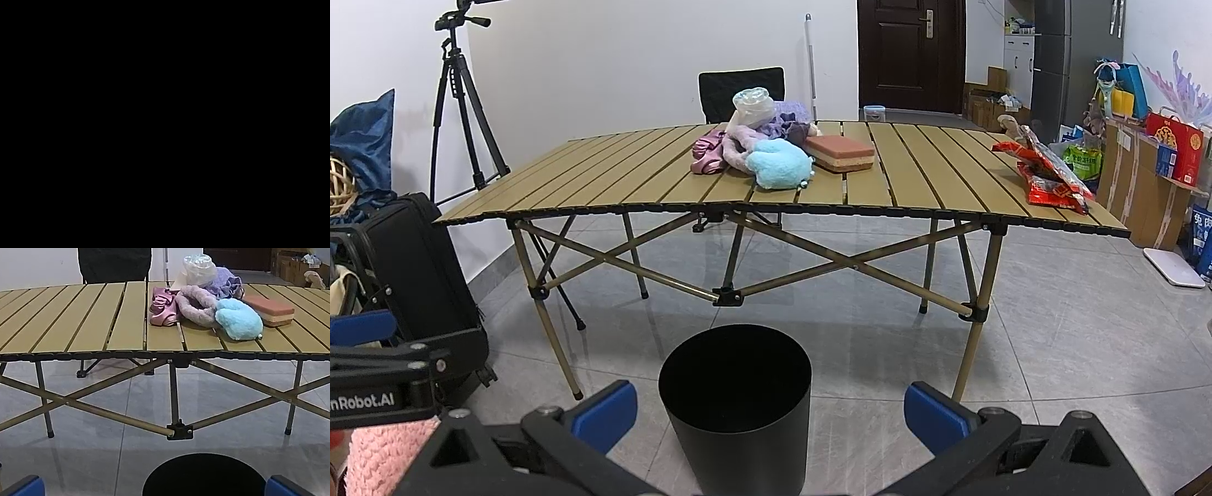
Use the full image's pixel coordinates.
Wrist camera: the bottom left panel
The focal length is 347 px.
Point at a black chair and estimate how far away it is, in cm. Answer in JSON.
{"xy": [114, 258], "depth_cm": 159.0}
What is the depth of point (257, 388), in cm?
58.8
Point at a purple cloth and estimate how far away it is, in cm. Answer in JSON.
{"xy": [227, 279], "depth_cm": 60.1}
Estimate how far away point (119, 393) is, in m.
1.415
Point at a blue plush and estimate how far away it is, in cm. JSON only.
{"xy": [239, 318], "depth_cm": 52.1}
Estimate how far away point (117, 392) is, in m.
1.426
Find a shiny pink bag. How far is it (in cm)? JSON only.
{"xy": [162, 306], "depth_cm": 59.7}
